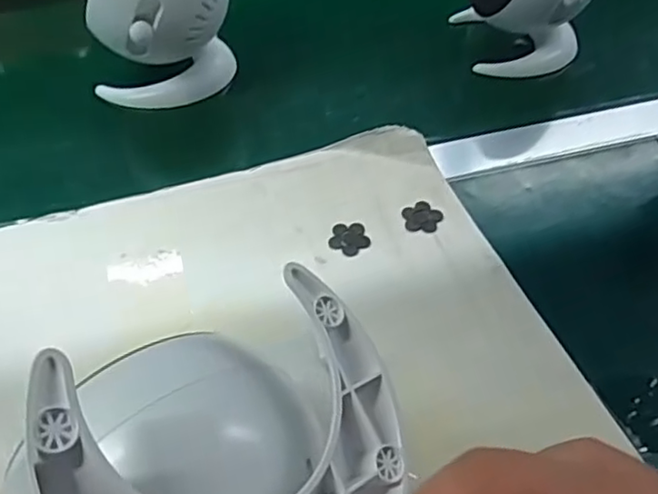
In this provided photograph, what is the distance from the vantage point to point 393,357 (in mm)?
366

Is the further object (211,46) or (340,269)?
(211,46)

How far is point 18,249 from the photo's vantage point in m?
0.419

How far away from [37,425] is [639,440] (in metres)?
0.286

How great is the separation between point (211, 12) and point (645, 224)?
1.133 ft

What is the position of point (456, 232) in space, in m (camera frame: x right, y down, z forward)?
(0.084, -0.010, 0.427)

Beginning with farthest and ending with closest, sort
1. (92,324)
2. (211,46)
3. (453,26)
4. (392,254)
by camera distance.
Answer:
(453,26)
(211,46)
(392,254)
(92,324)

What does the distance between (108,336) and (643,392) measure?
299 mm

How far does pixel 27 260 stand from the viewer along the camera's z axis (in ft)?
1.354

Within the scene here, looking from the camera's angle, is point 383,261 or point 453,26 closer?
point 383,261

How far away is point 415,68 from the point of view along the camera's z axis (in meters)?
0.668

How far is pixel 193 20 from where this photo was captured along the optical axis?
0.481m

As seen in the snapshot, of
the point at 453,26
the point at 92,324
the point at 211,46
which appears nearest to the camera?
the point at 92,324

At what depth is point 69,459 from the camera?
0.567 feet

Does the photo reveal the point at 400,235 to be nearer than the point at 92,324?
No

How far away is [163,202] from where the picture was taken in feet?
1.456

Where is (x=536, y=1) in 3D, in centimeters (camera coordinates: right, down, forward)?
(16.1, -19.1, 50.7)

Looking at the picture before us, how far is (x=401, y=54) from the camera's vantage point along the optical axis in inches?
26.46

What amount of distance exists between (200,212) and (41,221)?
0.344 ft

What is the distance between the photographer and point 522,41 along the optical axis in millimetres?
632

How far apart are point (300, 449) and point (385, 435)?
0.097 feet

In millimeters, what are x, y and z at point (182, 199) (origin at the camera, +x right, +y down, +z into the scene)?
(-100, -33, 446)

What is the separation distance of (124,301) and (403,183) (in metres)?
0.199
